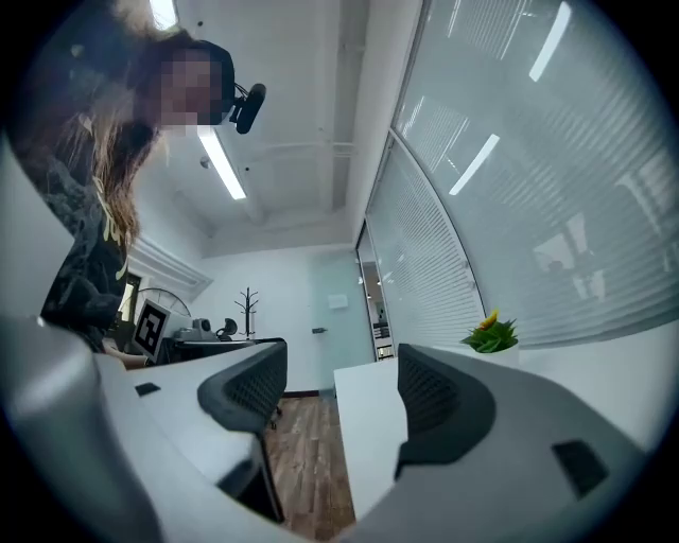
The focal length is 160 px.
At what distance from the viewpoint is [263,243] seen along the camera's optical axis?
108.86 inches

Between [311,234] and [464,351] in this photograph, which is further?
[311,234]

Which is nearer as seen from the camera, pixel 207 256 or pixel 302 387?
pixel 302 387

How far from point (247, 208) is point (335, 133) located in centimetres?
191.3

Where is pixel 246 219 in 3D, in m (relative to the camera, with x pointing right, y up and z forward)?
(-1.978, 1.011, 2.973)

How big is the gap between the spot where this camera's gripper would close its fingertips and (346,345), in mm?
2332

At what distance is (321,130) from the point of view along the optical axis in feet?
5.583

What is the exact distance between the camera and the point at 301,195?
2828mm

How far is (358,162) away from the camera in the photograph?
1.921 metres

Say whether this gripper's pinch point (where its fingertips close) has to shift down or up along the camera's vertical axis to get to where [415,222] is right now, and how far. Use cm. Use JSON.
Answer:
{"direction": "up", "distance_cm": 35.2}

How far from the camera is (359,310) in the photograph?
93.58 inches

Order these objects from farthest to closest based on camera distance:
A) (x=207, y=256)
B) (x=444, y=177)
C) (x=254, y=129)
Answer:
(x=207, y=256) > (x=254, y=129) > (x=444, y=177)

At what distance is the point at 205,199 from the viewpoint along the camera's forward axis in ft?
7.382

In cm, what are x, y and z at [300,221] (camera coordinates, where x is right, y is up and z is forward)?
(-79.8, 90.9, 300.9)

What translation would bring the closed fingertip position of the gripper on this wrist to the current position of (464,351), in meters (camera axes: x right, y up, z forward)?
(0.540, -0.314, 0.440)

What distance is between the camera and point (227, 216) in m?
2.779

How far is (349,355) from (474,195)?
2289 mm

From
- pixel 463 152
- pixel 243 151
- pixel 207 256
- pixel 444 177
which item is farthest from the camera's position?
pixel 207 256

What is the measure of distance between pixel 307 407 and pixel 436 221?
2.325 meters

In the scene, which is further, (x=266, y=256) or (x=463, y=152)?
(x=266, y=256)

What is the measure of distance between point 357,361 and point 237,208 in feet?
11.169

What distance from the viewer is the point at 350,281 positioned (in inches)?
100.31

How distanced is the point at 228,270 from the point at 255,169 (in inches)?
70.55

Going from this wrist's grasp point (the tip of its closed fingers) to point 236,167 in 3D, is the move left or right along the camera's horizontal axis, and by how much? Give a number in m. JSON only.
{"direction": "left", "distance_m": 1.362}

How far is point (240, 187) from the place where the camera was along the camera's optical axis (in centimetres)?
172.7

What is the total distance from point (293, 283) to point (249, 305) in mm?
788

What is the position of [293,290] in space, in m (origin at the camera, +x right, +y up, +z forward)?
(-0.758, -0.357, 2.440)
